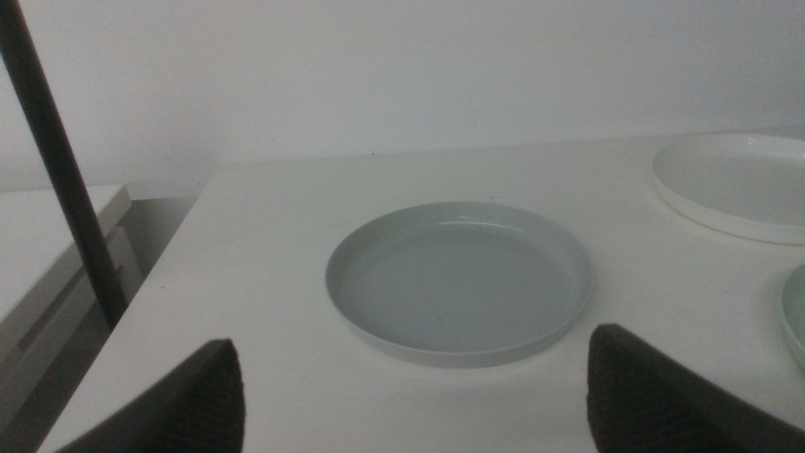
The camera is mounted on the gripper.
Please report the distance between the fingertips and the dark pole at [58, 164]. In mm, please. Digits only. 380
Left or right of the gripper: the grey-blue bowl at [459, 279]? right
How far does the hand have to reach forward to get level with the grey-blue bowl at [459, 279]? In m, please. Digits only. 0.268
